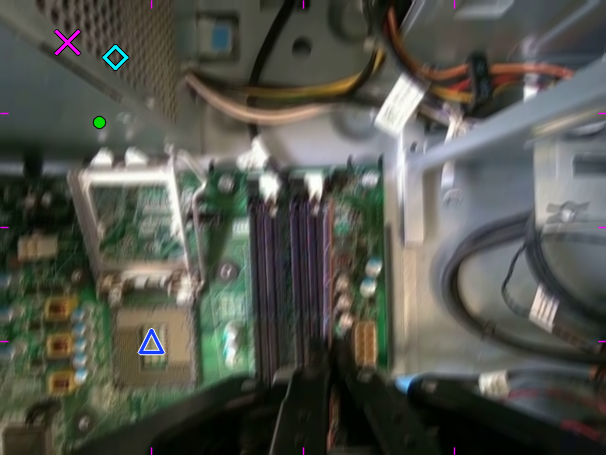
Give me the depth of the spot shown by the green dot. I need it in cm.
12.3 centimeters
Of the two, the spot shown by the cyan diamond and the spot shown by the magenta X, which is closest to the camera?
the spot shown by the magenta X
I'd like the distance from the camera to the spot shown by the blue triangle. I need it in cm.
18.7 centimeters
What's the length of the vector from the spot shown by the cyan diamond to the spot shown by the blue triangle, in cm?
13.7 centimeters
